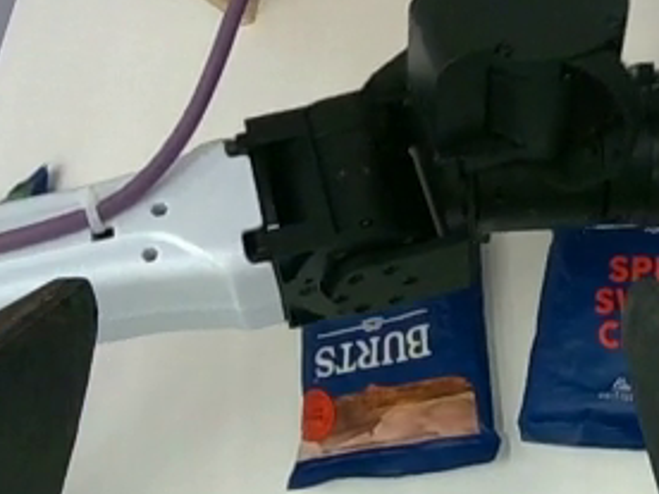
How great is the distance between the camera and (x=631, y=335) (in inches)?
5.69

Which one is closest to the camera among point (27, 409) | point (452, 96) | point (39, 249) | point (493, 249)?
point (27, 409)

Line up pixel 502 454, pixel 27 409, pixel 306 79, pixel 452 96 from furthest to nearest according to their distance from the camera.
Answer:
1. pixel 306 79
2. pixel 502 454
3. pixel 452 96
4. pixel 27 409

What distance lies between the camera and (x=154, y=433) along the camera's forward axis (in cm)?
67.3

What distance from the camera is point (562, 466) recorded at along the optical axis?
479mm

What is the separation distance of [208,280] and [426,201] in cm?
8.7

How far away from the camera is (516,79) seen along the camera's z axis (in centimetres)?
29.3

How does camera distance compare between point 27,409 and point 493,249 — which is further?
point 493,249

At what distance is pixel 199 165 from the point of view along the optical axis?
35.9cm

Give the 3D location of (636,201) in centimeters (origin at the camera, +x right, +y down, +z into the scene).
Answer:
(11.7, -1.7, 35.3)

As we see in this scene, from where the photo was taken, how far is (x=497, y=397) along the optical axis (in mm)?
511

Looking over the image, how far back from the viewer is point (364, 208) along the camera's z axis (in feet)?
1.121

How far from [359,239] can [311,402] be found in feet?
0.802

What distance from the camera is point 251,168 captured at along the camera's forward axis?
356 millimetres

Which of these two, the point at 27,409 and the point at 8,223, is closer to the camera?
the point at 27,409

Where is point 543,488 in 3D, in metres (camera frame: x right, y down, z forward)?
(0.109, 0.122, 0.482)

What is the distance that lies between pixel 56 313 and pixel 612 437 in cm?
37.3

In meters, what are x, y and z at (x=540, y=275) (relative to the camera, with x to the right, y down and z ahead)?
(0.118, 0.015, 0.519)

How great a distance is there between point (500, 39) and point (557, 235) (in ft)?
0.745

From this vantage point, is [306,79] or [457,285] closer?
[457,285]

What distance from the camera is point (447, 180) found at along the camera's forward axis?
0.343 m

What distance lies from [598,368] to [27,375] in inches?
15.00

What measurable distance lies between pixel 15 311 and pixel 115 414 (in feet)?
1.963
